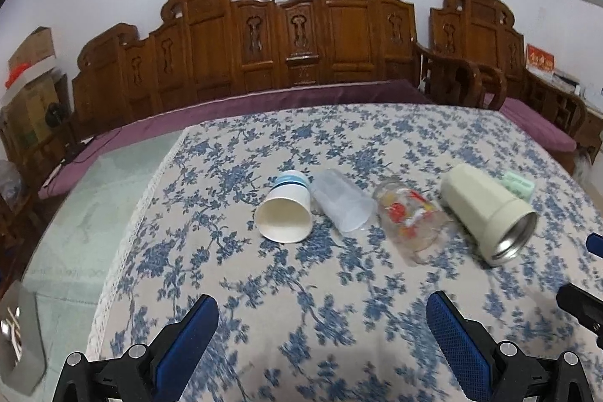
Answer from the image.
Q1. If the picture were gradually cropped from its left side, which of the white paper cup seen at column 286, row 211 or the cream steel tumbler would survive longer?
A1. the cream steel tumbler

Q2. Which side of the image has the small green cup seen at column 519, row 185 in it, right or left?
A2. right

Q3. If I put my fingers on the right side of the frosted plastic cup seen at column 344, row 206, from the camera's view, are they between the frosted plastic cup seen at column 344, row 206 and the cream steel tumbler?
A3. yes

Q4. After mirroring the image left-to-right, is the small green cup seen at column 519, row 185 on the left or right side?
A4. left

